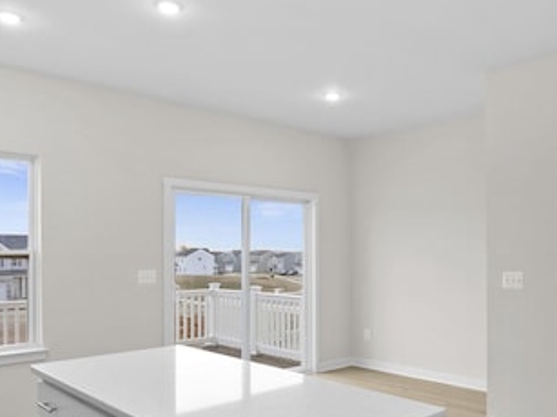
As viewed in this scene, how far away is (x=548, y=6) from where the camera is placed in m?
2.89

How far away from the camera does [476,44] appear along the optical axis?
3472 millimetres

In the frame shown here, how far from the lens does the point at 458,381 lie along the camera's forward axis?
514 centimetres

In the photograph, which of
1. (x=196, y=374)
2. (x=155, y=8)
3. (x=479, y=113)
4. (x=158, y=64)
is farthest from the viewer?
(x=479, y=113)

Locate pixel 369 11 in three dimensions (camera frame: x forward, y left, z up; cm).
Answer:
(309, -53, 112)

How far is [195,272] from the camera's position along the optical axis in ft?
17.2

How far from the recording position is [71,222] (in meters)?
4.35

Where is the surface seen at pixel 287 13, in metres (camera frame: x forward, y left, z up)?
(3.16, -0.07, 1.12)

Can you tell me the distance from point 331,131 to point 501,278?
2.88 metres

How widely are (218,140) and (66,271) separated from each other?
1.84 metres

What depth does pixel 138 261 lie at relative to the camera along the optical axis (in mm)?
4654

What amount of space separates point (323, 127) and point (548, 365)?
3.42 metres

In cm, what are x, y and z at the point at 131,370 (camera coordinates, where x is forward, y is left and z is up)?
(220, 58, -66)

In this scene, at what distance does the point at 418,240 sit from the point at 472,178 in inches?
35.9

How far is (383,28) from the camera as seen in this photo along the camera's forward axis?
3302 mm

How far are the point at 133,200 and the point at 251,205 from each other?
1337 mm

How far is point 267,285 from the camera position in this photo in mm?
5873

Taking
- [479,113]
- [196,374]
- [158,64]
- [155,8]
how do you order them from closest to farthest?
[196,374] → [155,8] → [158,64] → [479,113]

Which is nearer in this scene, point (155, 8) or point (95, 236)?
point (155, 8)

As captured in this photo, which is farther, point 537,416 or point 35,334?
point 35,334

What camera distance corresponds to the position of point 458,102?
4.81 m

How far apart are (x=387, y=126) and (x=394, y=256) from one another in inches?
56.8
